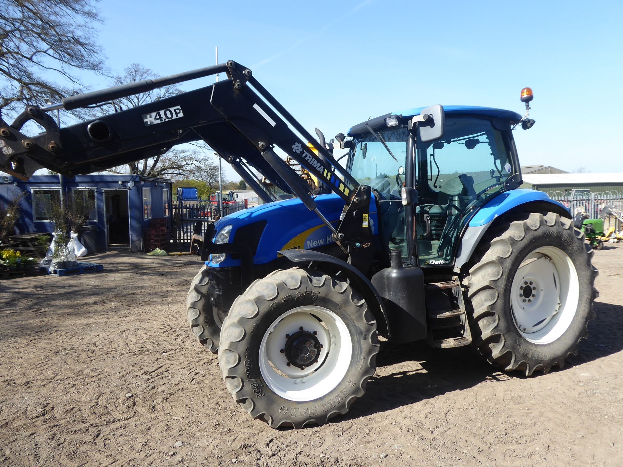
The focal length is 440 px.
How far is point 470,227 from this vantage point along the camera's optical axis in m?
4.30

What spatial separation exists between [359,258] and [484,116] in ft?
6.70

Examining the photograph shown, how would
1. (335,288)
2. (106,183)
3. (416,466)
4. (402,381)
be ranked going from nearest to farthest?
1. (416,466)
2. (335,288)
3. (402,381)
4. (106,183)

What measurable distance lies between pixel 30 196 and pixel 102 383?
1383 centimetres

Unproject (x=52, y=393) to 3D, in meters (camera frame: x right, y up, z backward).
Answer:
(-2.36, -1.46, -4.05)

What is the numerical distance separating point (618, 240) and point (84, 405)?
17.3m

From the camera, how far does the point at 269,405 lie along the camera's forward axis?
3311 mm

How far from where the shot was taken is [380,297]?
3.85m

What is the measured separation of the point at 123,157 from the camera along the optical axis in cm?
354

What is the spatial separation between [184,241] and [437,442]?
15.4 metres

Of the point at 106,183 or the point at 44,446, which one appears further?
the point at 106,183

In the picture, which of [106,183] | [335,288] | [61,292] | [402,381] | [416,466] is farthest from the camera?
[106,183]

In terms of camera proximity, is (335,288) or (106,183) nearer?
(335,288)

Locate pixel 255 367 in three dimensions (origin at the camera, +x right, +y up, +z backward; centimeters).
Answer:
(-42, -100, -331)

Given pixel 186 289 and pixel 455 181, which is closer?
pixel 455 181

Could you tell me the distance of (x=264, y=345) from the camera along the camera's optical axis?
3400 millimetres

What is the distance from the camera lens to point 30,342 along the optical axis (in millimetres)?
5602

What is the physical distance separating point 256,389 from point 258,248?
1241mm

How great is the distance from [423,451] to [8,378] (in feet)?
13.2

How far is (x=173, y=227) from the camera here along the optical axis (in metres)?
17.1

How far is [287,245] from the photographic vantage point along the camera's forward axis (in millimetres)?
4059

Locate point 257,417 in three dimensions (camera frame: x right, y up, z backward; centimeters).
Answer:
(-40, -137, -331)

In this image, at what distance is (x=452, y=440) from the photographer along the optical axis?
3170 mm
